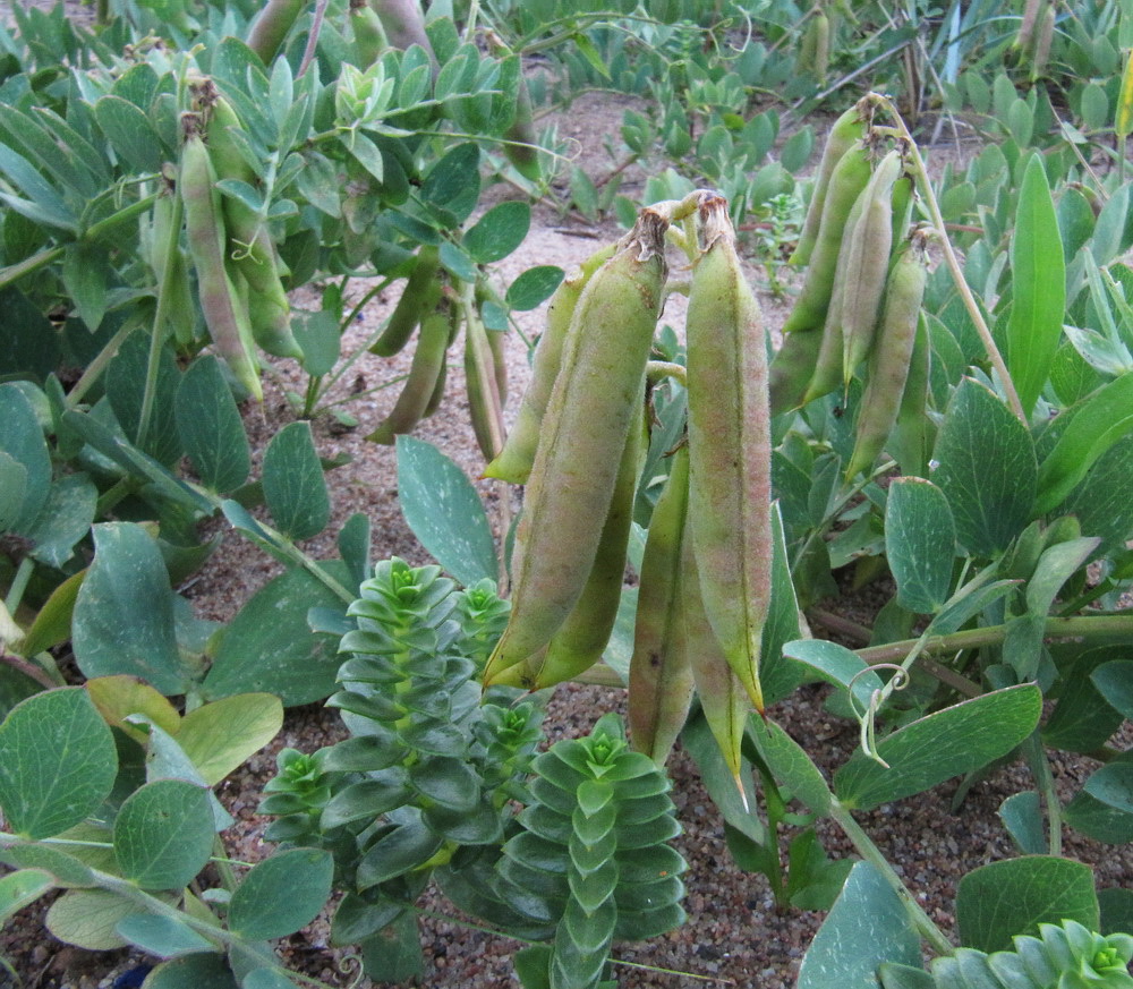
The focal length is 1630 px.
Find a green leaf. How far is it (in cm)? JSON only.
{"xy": [1036, 286], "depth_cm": 21.4}
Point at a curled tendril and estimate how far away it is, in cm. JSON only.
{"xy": [875, 706], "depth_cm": 18.2}
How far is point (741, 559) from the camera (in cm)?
15.7
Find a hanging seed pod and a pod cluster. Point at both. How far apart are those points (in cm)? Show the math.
Hanging seed pod: pixel (727, 445), depth ≈ 15.3 cm
Pod cluster: pixel (606, 474), depth ≈ 15.4 cm
Difference across the image ≈ 1.2 cm
Depth difference = 15.4 - 15.3 = 0.1 cm
Total distance = √(difference across the image² + depth difference²) = √(1.2² + 0.1²) = 1.2 cm
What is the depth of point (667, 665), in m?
0.176
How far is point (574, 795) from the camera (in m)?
0.175
